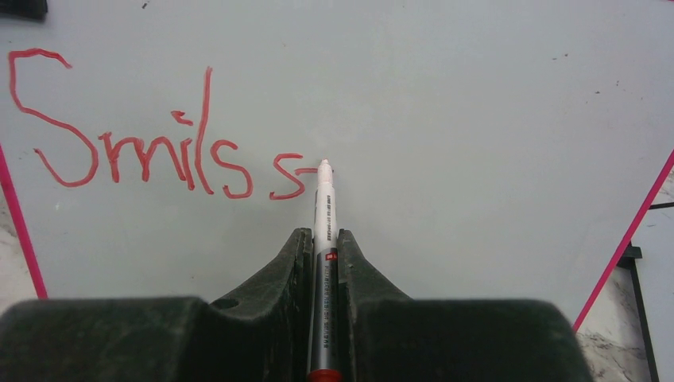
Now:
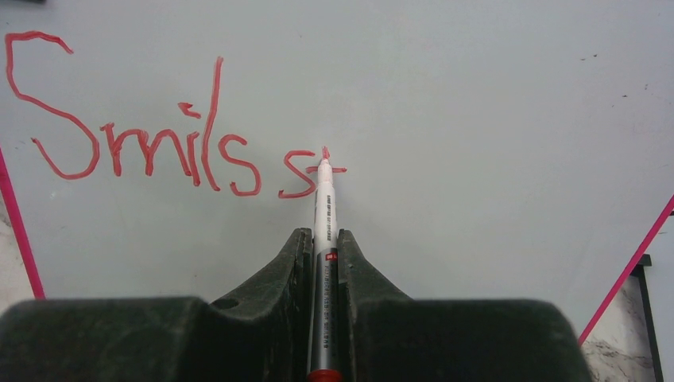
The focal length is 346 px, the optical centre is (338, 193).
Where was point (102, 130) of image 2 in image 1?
[101, 139]
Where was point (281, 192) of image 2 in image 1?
[272, 193]
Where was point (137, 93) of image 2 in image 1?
[132, 103]
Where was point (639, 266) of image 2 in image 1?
[629, 258]
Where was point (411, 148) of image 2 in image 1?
[395, 148]
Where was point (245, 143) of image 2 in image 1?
[236, 148]
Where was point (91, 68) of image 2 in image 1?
[88, 81]
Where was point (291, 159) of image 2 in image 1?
[280, 162]
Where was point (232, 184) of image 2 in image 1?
[225, 187]
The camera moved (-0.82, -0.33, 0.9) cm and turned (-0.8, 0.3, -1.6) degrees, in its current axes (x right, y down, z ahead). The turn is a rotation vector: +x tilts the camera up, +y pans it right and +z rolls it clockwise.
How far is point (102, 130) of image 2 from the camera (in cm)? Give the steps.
In image 1: (101, 139)
Lens distortion: small
With the camera's turn undone = (101, 139) rotated by (0.8, -0.3, 1.6) degrees = (99, 127)
Shift in x = 99 - 102 = -3 px, too small to triangulate
Depth by eye ~ 18.3 cm
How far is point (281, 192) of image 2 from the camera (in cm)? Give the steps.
In image 1: (272, 193)
Lens distortion: small
With the camera's turn undone = (272, 193) rotated by (0.8, -0.3, 1.6) degrees = (270, 186)
Shift in x = 270 - 281 = -11 px
Pixels from centre = 270 - 338 = -68 px
Depth = (focal length * move right - pixels from centre * move ahead) / shift = (346 * (-0.82) - (-68) * 0.9) / (-11) = (-283.72 - (-61.2)) / (-11) = -222.52 / (-11) = 20.2 cm
